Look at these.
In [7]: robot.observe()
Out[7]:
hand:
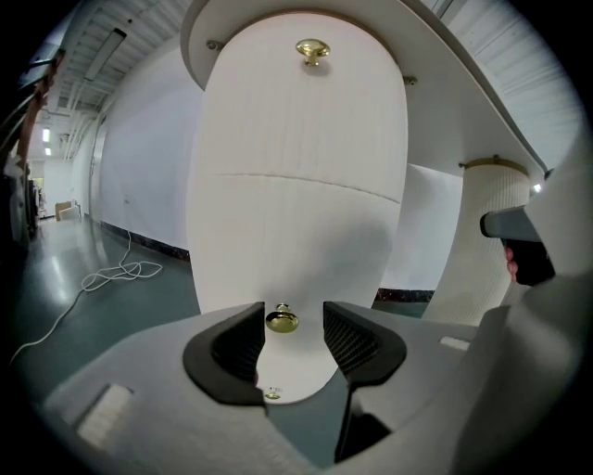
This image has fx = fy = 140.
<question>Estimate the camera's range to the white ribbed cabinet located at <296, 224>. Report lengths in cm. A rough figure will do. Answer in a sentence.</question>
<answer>In camera coordinates, the white ribbed cabinet located at <296, 224> has a depth of 11 cm.</answer>
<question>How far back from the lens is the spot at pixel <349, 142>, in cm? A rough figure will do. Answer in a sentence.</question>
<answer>The image puts the spot at pixel <349, 142> at a depth of 10 cm.</answer>
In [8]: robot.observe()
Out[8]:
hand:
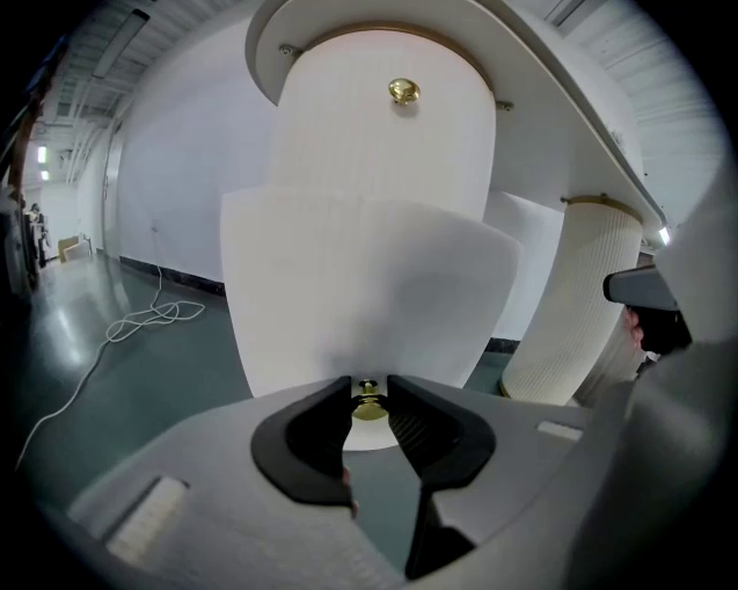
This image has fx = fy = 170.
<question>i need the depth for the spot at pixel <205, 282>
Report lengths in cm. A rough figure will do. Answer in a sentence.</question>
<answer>The depth of the spot at pixel <205, 282> is 85 cm.</answer>
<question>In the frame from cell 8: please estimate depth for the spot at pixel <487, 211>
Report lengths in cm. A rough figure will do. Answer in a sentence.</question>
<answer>The camera sees the spot at pixel <487, 211> at a depth of 60 cm.</answer>
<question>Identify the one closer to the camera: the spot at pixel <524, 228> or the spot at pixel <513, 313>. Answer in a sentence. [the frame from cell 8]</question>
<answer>Weighing the spot at pixel <524, 228> against the spot at pixel <513, 313> for camera distance, the nearer is the spot at pixel <524, 228>.</answer>
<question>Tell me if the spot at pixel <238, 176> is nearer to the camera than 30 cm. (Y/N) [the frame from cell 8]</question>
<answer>N</answer>
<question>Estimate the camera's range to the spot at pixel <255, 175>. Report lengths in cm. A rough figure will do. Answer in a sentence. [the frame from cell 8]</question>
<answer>Seen from the camera, the spot at pixel <255, 175> lies at a depth of 62 cm.</answer>
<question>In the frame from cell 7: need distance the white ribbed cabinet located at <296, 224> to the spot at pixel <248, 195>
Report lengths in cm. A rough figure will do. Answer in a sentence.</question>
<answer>Measured in 3D, the distance from the white ribbed cabinet located at <296, 224> to the spot at pixel <248, 195> is 4 cm.</answer>
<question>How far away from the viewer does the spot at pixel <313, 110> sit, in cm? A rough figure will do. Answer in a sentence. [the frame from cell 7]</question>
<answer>Seen from the camera, the spot at pixel <313, 110> lies at a depth of 8 cm.</answer>
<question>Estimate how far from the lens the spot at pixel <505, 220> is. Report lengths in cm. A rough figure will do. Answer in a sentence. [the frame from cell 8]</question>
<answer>The spot at pixel <505, 220> is at a depth of 60 cm.</answer>
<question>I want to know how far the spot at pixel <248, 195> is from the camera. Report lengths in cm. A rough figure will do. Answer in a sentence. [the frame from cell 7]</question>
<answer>The spot at pixel <248, 195> has a depth from the camera of 10 cm.</answer>
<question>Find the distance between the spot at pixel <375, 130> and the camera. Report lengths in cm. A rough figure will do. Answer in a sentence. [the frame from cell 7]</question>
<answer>The image puts the spot at pixel <375, 130> at a depth of 10 cm.</answer>
